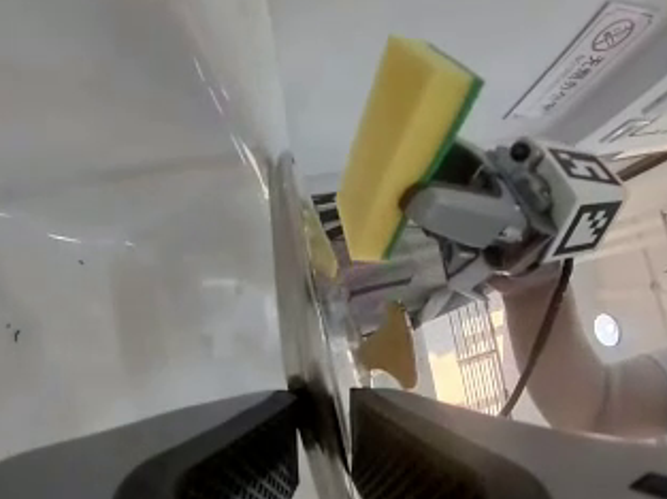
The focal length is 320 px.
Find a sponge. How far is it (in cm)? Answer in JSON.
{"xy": [420, 99], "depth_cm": 15.0}
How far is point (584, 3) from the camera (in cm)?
22.6
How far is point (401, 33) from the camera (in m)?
0.251
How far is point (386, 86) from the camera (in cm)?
16.8
